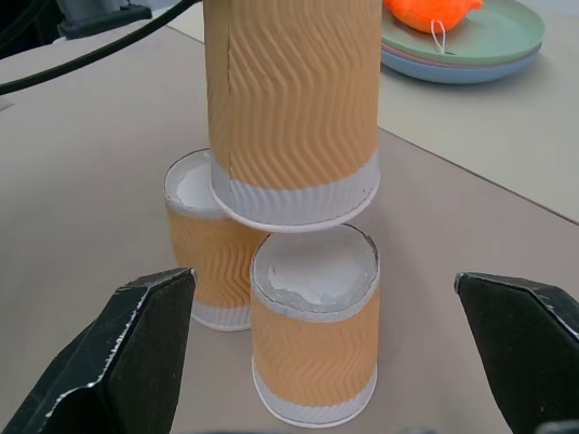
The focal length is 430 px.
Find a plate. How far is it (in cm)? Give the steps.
Position in the image: (415, 69)
Edge pixels: (389, 67), (523, 68)
Size in the image = sqrt((523 - 389)**2 + (68 - 67)**2) = 134 px
Real size ~ 13.4 cm
Distance from the camera = focal length * real size / size in the image = 430 * 13.4 / 134 = 43.0 cm
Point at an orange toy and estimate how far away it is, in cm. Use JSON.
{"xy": [413, 18], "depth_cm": 46.4}
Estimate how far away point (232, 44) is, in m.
0.120
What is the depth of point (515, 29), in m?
0.474
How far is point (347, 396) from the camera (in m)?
0.192
